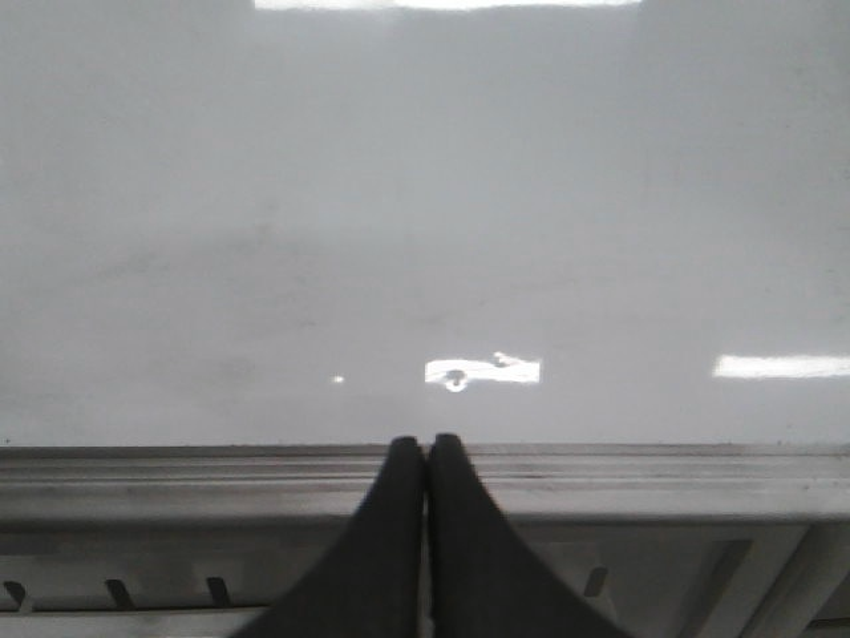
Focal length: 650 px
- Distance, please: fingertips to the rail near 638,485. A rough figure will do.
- 3 in
